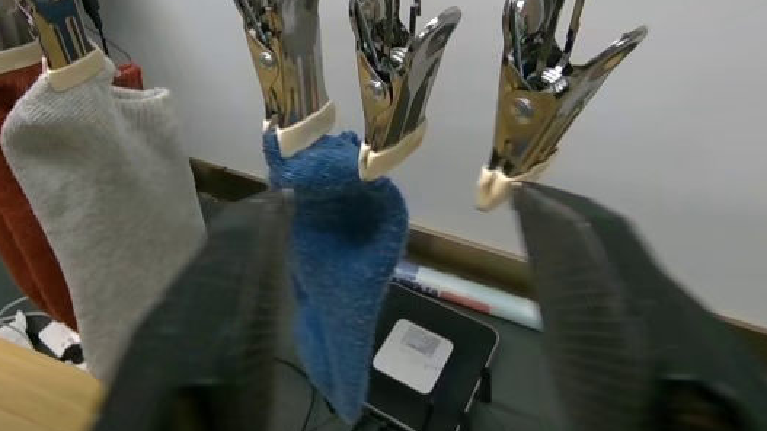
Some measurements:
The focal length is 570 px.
**Would the white label go between two walls 55 mm apart? Write 1 for yes and 0 for no.**
0

**Depth to the white label, please. Give it in millimeters.**
About 949 mm

